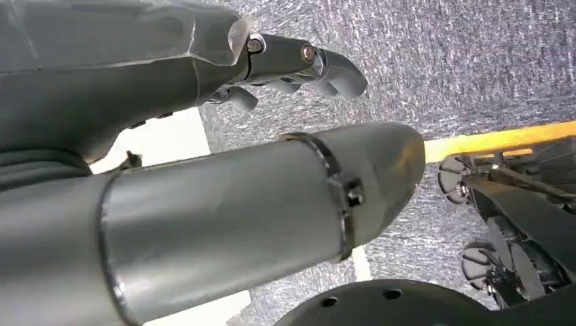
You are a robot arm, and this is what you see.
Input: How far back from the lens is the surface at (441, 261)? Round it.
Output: I'd estimate 0.60 m.
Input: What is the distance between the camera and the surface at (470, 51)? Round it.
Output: Its depth is about 0.48 m.
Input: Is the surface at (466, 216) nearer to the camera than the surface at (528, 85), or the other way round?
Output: That's the surface at (528, 85).
